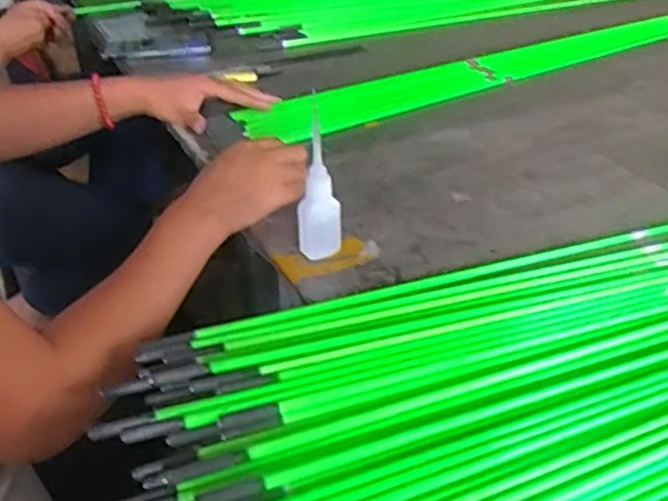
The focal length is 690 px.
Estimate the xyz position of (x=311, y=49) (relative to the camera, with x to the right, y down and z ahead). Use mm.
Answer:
(-36, -317, 1094)

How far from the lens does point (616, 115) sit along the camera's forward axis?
0.850m

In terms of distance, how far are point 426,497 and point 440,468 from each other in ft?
0.073

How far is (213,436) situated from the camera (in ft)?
1.396

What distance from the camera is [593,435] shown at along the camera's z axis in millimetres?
423

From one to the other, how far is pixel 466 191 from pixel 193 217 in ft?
0.893

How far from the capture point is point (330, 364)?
47.3 centimetres

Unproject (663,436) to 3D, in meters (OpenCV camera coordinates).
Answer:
(0.201, 0.114, 0.421)

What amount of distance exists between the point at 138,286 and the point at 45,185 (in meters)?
0.967

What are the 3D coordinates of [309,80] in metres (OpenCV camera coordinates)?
(-0.035, -0.244, 0.994)

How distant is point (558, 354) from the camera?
0.481 metres

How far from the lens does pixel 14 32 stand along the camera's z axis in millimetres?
1220

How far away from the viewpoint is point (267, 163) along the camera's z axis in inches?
25.76

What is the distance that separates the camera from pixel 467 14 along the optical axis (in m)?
1.272

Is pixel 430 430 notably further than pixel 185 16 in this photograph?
No

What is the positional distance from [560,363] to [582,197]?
0.879ft

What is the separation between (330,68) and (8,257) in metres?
0.745

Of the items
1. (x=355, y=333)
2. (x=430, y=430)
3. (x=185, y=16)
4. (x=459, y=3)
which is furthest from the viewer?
(x=459, y=3)

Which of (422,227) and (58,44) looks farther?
(58,44)

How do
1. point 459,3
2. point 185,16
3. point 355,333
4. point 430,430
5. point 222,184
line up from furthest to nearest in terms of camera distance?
1. point 459,3
2. point 185,16
3. point 222,184
4. point 355,333
5. point 430,430

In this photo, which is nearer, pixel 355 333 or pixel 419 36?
pixel 355 333

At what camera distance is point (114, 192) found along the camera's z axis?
153.8cm

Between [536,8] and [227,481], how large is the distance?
3.899 ft
